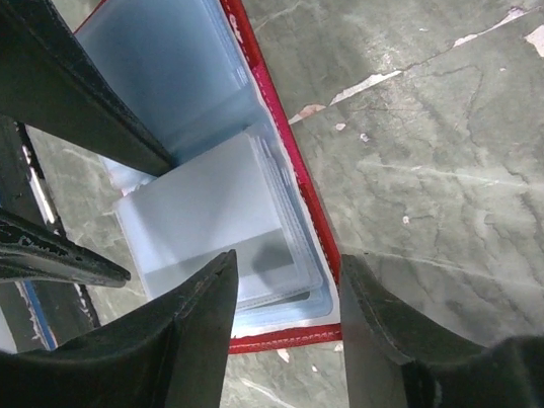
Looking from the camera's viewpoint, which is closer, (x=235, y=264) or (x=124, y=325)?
(x=124, y=325)

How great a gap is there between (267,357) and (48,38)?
5.63 inches

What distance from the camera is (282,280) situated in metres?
0.16

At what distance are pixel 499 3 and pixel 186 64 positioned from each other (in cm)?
10.5

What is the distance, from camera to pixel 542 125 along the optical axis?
0.350ft

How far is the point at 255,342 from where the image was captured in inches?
7.41

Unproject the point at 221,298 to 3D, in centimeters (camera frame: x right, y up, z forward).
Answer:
(-1.3, -2.5, 11.8)

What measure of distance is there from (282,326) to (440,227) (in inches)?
2.99

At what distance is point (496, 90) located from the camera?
0.11 meters

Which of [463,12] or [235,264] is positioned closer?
[463,12]

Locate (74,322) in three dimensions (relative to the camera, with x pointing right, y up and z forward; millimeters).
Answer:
(-125, -75, 286)

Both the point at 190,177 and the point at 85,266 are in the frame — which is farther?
the point at 190,177

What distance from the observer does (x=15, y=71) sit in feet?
0.49

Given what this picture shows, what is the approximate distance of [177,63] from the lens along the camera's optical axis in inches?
6.50

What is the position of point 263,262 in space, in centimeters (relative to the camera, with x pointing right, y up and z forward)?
(-0.3, -2.1, 15.9)

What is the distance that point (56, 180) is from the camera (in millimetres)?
258

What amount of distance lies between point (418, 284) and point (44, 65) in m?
0.14

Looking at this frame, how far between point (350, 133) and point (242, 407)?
0.14 metres

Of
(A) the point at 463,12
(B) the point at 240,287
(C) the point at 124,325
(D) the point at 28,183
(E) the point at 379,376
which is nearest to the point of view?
(E) the point at 379,376

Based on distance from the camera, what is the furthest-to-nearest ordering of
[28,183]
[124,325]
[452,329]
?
[28,183] > [452,329] > [124,325]

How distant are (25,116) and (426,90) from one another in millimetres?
145

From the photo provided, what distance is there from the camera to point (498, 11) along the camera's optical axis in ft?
0.35

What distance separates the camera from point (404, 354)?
6.4cm
